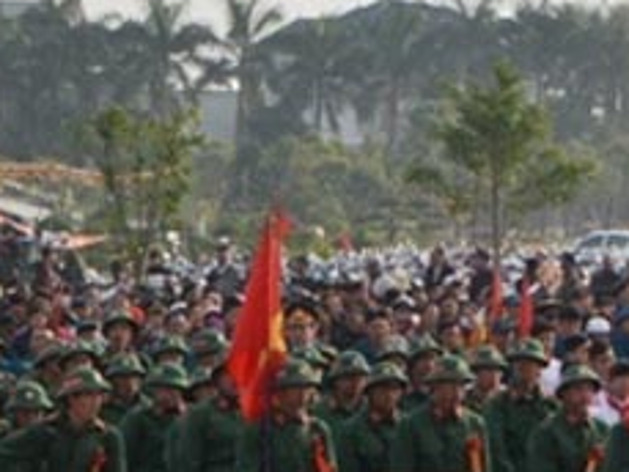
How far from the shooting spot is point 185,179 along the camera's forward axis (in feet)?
169

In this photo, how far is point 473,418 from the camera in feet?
55.2

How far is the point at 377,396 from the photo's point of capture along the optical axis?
16.9 meters

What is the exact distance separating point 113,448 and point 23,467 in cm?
51

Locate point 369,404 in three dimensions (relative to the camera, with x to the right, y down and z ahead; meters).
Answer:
(0.32, 0.99, 17.06)

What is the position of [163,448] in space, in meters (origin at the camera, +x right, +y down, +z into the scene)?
(-0.91, 1.29, 17.62)

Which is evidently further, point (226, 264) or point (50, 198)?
point (50, 198)

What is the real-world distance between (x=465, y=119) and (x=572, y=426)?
3452 cm

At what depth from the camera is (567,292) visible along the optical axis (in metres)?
34.4

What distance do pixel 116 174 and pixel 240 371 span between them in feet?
115

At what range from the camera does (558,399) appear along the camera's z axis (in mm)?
17687

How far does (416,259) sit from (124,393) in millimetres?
44182

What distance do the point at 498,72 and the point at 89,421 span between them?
3684 cm

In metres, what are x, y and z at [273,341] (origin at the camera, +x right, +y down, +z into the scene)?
(-0.23, 0.59, 16.35)

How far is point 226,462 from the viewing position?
1688cm

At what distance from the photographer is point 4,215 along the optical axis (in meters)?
54.8

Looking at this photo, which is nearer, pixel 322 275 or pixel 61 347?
pixel 61 347

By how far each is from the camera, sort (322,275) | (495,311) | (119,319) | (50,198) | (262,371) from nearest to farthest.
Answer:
(262,371) → (119,319) → (495,311) → (322,275) → (50,198)

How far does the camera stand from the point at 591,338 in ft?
72.8

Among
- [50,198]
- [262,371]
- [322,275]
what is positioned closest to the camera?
[262,371]

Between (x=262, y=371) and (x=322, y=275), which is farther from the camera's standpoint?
(x=322, y=275)

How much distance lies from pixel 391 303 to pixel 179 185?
21.5 m

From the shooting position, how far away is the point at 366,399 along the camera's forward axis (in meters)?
17.1
